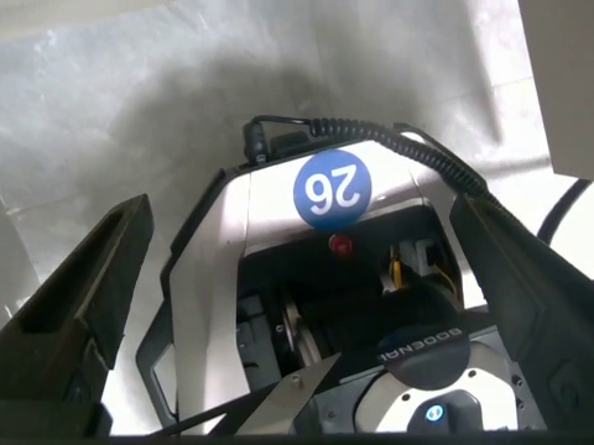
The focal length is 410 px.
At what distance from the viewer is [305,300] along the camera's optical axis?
548 mm

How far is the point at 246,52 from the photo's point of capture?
641 millimetres

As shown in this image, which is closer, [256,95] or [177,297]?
[177,297]

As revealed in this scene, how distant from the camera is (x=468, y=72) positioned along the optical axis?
2.462 feet

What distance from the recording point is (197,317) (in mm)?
524

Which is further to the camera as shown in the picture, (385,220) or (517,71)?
(517,71)

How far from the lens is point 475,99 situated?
77.1 cm

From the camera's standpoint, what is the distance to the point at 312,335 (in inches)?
19.04

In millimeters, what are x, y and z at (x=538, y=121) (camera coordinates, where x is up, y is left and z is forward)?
(199, -477, 815)

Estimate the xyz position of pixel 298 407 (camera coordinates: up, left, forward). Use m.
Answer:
(-0.144, -0.001, 0.310)

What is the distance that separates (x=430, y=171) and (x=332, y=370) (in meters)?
0.296

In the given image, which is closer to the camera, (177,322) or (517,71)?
(177,322)

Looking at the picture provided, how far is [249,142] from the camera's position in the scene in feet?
1.603

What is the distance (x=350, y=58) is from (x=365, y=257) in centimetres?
35.6

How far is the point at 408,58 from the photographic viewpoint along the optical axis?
71.4cm

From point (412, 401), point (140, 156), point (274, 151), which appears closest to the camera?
point (412, 401)

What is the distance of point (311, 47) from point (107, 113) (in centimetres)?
34.4

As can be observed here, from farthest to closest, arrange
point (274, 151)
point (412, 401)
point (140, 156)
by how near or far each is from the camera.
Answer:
point (140, 156) → point (274, 151) → point (412, 401)

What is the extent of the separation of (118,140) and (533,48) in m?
0.665

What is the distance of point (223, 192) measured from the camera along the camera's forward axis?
1.548 ft

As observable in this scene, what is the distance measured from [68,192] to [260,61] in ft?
1.243

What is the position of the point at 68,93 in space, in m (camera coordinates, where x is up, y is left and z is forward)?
(0.197, 0.347, 0.590)

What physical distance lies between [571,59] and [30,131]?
803 millimetres
